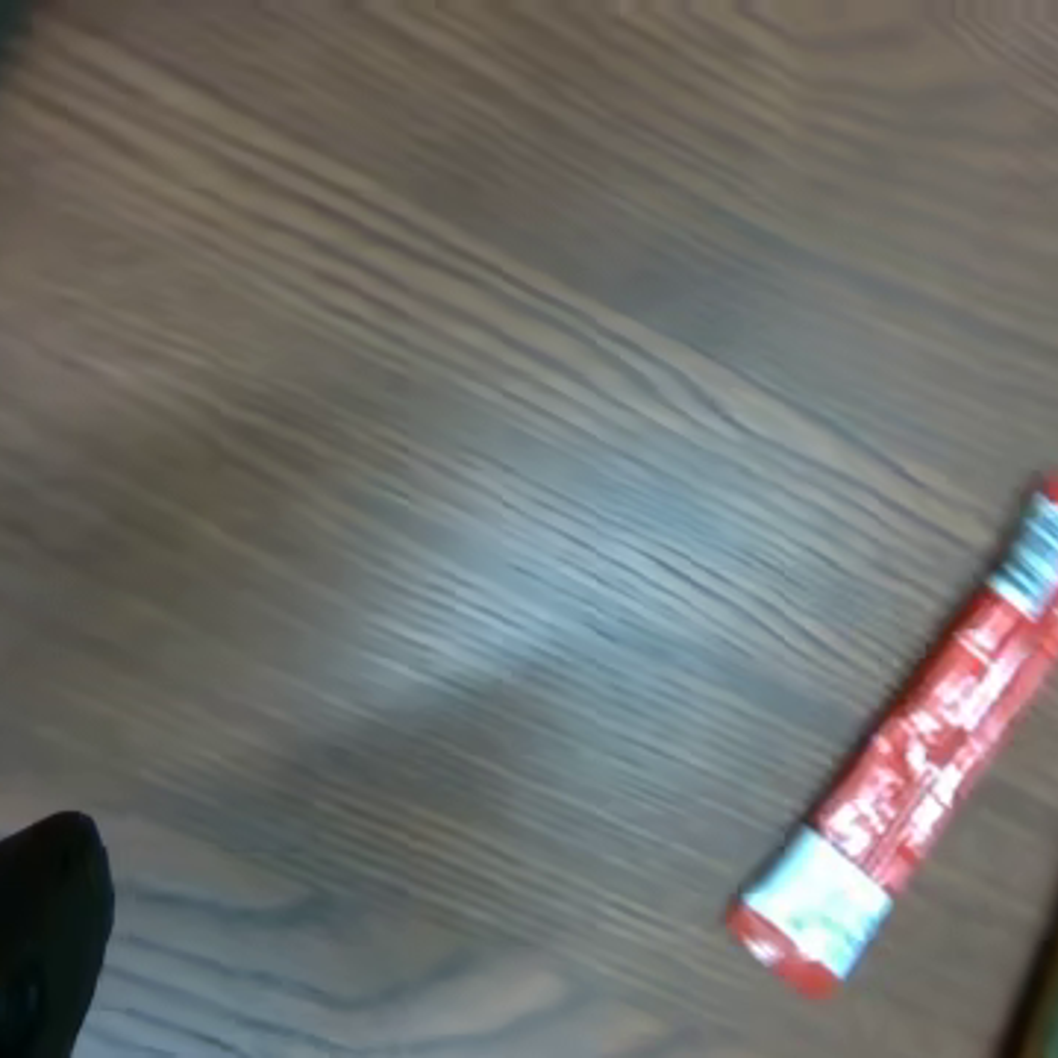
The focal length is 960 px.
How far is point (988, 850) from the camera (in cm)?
26.3
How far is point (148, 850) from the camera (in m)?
0.215
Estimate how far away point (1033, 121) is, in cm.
28.4
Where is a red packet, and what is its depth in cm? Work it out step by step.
Location: (809, 909)
Opposite edges: (895, 708), (980, 770)
Span in the image = sqrt((980 - 895)^2 + (770 - 708)^2) = 105 px
Physical span: about 2.9 cm
Distance from the camera = focal length * physical span / span in the image = 960 * 2.9 / 105 = 26.5 cm
